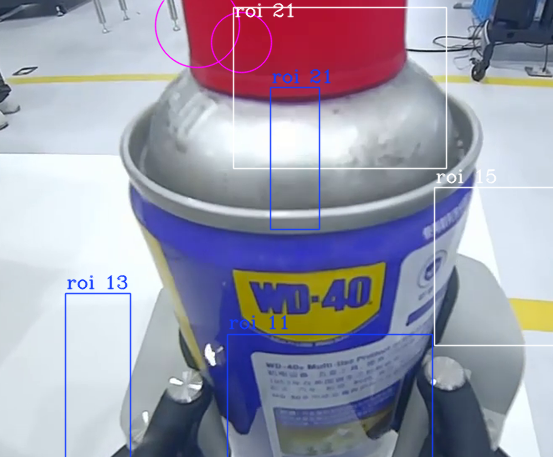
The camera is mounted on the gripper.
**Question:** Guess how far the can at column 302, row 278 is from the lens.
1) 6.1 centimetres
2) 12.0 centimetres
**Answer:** 1) 6.1 centimetres

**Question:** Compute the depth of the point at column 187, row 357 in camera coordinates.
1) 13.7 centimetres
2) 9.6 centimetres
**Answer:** 2) 9.6 centimetres

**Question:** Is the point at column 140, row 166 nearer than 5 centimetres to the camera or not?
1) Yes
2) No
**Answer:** 2) No

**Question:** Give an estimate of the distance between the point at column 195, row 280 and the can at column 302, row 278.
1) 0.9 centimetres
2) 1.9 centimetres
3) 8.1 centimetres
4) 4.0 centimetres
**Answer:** 2) 1.9 centimetres

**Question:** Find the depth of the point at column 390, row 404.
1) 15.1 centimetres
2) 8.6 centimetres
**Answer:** 2) 8.6 centimetres

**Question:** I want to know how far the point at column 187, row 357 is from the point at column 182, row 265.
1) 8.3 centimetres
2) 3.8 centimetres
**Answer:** 2) 3.8 centimetres

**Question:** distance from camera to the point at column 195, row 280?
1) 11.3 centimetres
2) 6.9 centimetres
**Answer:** 2) 6.9 centimetres

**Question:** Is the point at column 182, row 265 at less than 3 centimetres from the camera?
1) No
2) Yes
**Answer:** 1) No

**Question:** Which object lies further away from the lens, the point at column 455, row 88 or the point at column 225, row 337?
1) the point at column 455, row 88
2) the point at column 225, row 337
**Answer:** 1) the point at column 455, row 88

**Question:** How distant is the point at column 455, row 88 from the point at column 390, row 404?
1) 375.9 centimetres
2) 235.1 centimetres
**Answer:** 2) 235.1 centimetres

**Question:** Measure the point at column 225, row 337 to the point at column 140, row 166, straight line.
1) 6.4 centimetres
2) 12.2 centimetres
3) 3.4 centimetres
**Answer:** 3) 3.4 centimetres

